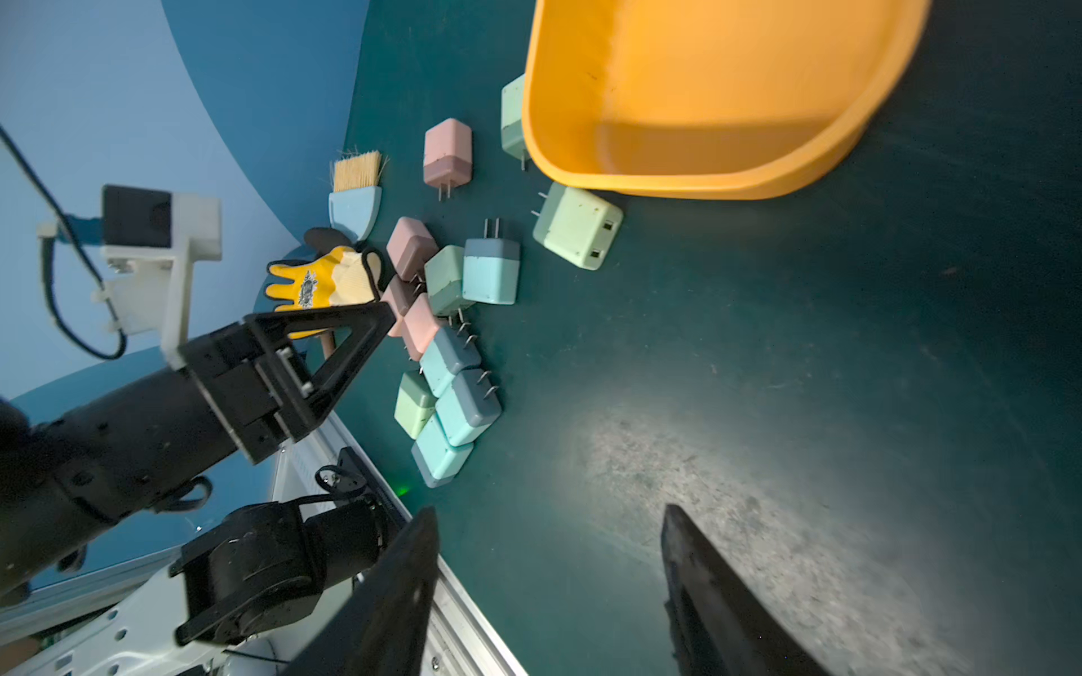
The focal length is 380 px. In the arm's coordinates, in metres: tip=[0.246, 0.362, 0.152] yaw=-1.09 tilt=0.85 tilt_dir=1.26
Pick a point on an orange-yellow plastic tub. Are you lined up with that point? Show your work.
Orange-yellow plastic tub: pixel (703, 176)
Where the gripper would land if lowered straight down: (716, 446)
Gap right in the picture ~ 0.018 m, after correcting for the viewing angle (in raw pixels, the point is left of the landing spot)
Gap up in the picture ~ 0.109 m
Picture right, in the arm's axes = (cos(yaw), sin(yaw)) = (cos(-1.09), sin(-1.09)) = (0.462, -0.887)
Picture up, in the arm's axes = (-sin(yaw), cos(yaw)) = (0.887, 0.462)
Move = gap right * picture right + gap up * picture up = 0.018 * (0.462, -0.887) + 0.109 * (0.887, 0.462) = (0.105, 0.034) m
Target = tip + move = (0.246, 0.362) + (0.105, 0.034) = (0.351, 0.396) m
Distance to move = sqrt(0.105**2 + 0.034**2) = 0.110 m
Lined up (within 0.02 m)? 0.110 >= 0.02, so no
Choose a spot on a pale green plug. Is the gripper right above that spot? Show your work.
Pale green plug: pixel (576, 225)
Where the gripper would land if lowered straight down: (716, 446)
Gap right in the picture ~ -0.069 m
Gap up in the picture ~ 0.121 m
Picture right, in the arm's axes = (cos(yaw), sin(yaw)) = (cos(-1.09), sin(-1.09)) = (0.462, -0.887)
Picture up, in the arm's axes = (-sin(yaw), cos(yaw)) = (0.887, 0.462)
Move = gap right * picture right + gap up * picture up = -0.069 * (0.462, -0.887) + 0.121 * (0.887, 0.462) = (0.075, 0.117) m
Target = tip + move = (0.246, 0.362) + (0.075, 0.117) = (0.321, 0.479) m
Distance to move = sqrt(0.075**2 + 0.117**2) = 0.139 m
Lined up (within 0.02 m)? 0.139 >= 0.02, so no
